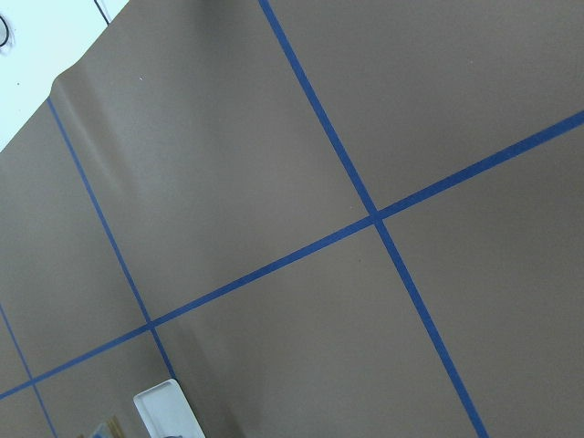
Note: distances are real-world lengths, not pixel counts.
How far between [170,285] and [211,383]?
15.4 centimetres

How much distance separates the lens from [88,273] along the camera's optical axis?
70.1 cm

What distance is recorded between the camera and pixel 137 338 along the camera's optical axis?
0.669 m

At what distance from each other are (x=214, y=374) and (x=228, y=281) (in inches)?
5.76

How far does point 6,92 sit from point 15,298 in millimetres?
444

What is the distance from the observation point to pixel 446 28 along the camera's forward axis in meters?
0.387

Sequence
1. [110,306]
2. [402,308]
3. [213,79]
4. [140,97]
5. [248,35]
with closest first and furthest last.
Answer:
[402,308] < [248,35] < [213,79] < [140,97] < [110,306]

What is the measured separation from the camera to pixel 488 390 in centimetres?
42.0

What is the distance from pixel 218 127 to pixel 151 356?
37.7cm

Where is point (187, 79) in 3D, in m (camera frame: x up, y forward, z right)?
(0.176, 0.538, -0.135)

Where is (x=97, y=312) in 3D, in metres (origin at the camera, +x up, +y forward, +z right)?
(-0.159, 0.707, -0.329)

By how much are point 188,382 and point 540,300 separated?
0.484 meters

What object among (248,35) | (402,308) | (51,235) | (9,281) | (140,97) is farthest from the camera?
(9,281)

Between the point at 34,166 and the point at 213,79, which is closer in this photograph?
the point at 213,79

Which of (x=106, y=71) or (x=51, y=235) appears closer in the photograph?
(x=106, y=71)

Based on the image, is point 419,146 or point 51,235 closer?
point 419,146

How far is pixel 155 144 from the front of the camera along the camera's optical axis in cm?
58.3

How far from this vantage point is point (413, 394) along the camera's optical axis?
459mm

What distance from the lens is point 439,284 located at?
42.7 cm

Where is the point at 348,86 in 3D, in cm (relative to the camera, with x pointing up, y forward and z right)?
(13.7, 43.9, 5.7)

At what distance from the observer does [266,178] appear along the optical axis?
1.657ft

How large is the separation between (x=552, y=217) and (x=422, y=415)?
249mm

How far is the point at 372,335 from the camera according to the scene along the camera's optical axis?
47.2cm
